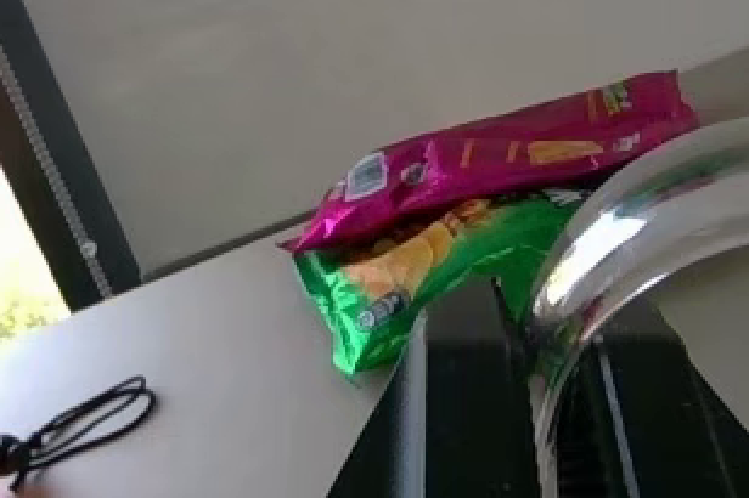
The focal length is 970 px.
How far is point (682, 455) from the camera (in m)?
0.068
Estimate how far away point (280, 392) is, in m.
0.386
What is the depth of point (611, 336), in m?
0.078
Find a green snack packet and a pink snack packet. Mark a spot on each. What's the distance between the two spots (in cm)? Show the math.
Green snack packet: at (370, 290), depth ~ 39.3 cm
Pink snack packet: at (560, 142), depth ~ 45.2 cm
Offset in the image plane ~ 10.8 cm
Depth offset = 45.2 - 39.3 = 5.9 cm
Distance = sqrt(offset in the image plane**2 + depth offset**2) = sqrt(10.8**2 + 5.9**2) = 12.3 cm
